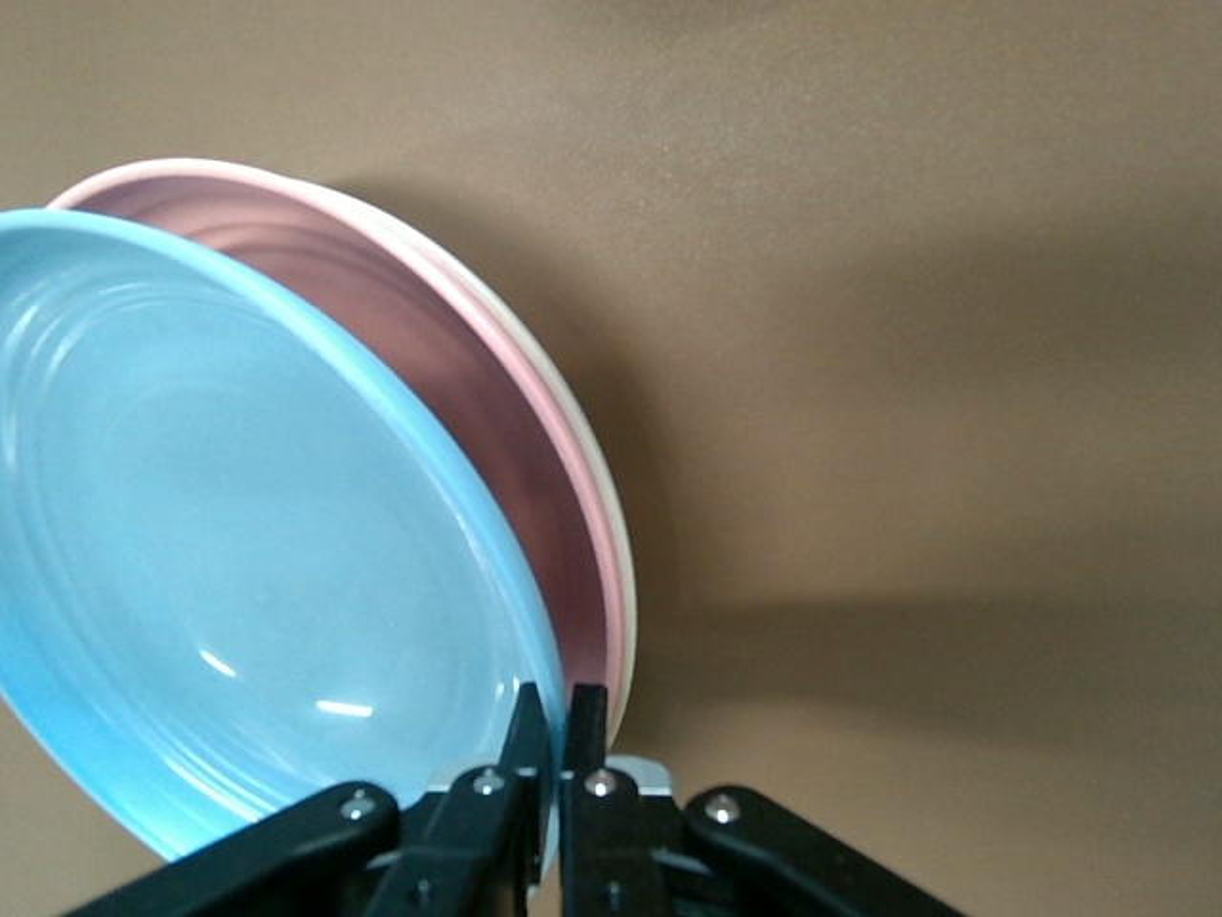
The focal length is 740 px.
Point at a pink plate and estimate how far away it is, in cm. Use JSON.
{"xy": [337, 249], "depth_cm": 17.3}
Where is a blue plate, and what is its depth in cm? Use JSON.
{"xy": [270, 597], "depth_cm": 19.5}
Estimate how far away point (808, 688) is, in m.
0.188
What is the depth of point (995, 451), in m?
0.156
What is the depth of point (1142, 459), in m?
0.147
